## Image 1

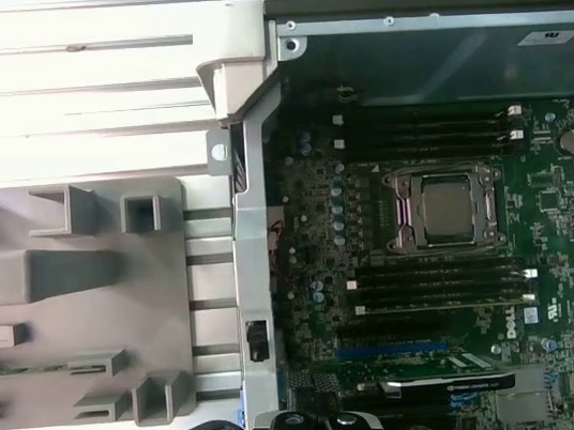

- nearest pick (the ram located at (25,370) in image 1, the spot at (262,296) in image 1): the spot at (262,296) in image 1
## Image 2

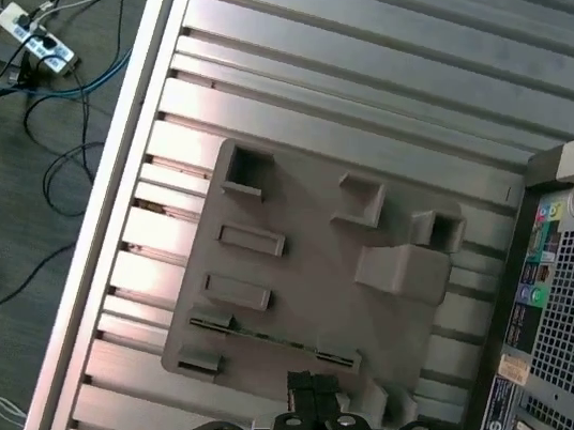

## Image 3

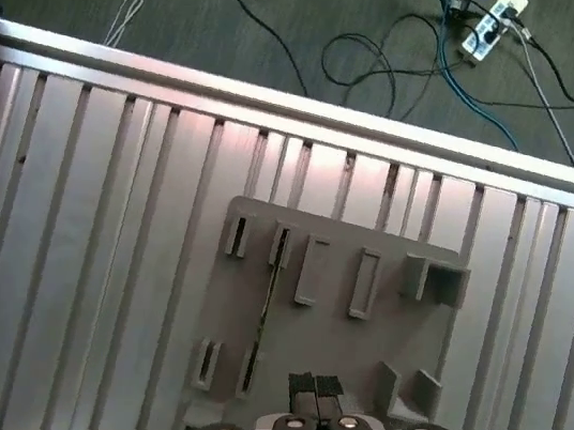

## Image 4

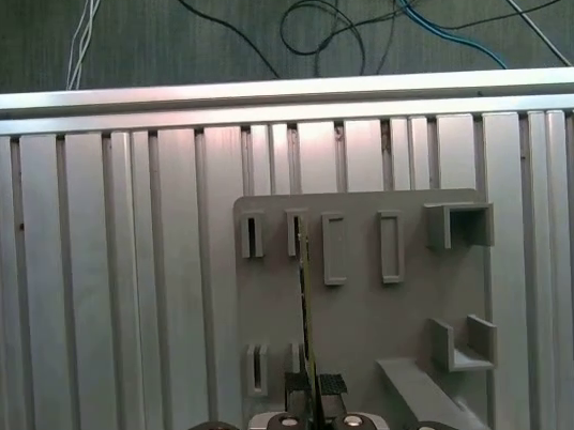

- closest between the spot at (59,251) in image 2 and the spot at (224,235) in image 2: the spot at (224,235) in image 2
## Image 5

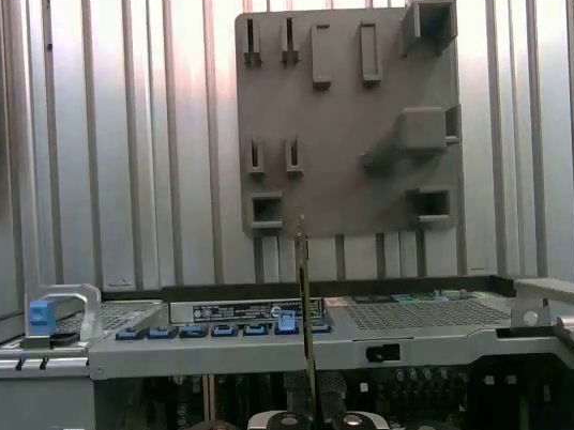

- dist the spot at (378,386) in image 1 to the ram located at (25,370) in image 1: 29.0 cm
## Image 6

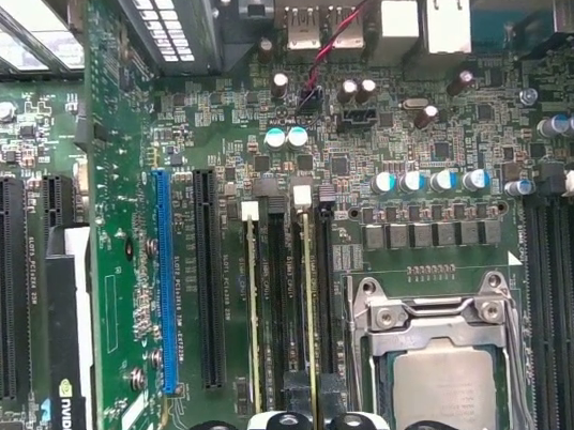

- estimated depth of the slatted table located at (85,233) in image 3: 36.3 cm
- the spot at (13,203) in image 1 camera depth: 36.4 cm
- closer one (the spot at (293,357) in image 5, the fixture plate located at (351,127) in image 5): the spot at (293,357) in image 5
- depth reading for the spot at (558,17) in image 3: 127.8 cm
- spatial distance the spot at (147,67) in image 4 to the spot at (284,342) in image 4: 107.6 cm
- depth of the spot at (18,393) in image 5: 24.6 cm
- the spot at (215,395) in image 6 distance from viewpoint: 17.7 cm
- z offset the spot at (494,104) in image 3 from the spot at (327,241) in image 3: 89.9 cm
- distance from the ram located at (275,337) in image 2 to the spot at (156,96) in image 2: 23.4 cm
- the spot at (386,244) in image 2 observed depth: 36.7 cm
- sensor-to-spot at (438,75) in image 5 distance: 41.3 cm
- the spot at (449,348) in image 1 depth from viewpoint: 34.5 cm
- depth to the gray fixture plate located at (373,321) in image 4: 35.2 cm
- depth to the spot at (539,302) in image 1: 35.8 cm
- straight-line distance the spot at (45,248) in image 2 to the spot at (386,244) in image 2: 111.6 cm
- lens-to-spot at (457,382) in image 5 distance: 39.1 cm
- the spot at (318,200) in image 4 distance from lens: 35.4 cm
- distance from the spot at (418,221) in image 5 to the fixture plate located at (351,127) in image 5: 11.0 cm
